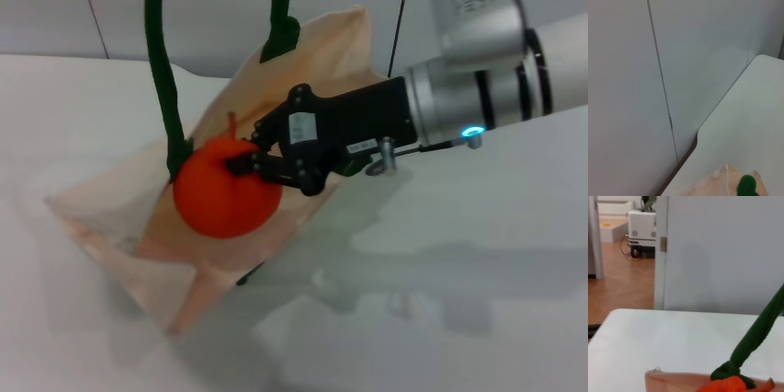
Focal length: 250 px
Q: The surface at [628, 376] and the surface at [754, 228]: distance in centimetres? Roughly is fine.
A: ~53cm
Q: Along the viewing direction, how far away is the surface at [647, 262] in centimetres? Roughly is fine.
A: ~356cm
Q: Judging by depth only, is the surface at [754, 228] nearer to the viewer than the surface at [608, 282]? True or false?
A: true
